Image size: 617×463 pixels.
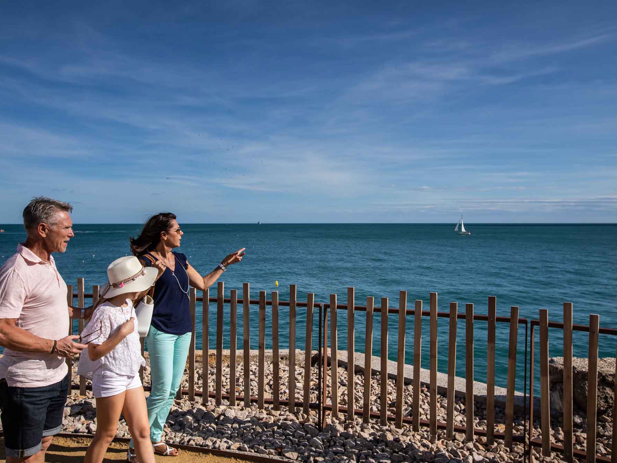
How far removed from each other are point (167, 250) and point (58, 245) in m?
1.18

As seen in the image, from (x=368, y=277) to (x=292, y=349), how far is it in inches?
1229

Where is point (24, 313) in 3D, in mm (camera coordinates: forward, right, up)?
(2916, -1762, -508)

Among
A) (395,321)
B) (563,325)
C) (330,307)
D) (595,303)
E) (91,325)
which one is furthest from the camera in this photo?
(595,303)

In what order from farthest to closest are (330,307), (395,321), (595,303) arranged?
(595,303), (395,321), (330,307)

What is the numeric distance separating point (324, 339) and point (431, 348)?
1103 mm

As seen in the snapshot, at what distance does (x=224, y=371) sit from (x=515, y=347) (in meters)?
4.76

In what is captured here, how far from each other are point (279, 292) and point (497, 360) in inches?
645

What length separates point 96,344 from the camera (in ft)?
9.99

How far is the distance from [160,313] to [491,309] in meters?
3.01

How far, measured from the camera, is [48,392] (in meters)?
3.01

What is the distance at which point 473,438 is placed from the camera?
4.69 m

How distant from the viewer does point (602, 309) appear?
22924 millimetres

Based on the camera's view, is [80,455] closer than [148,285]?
No

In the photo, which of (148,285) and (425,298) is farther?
(425,298)

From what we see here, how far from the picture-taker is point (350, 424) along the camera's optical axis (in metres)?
5.00

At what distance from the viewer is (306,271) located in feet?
132

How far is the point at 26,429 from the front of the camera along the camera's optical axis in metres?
2.94

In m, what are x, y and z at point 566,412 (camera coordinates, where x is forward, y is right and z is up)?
(4.27, 2.32, -1.63)

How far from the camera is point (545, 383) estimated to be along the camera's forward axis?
4.31 metres

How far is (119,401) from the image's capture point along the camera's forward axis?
3.16 metres

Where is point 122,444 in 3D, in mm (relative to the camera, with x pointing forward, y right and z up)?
(4334, -1719, -1966)

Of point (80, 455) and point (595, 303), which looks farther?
point (595, 303)
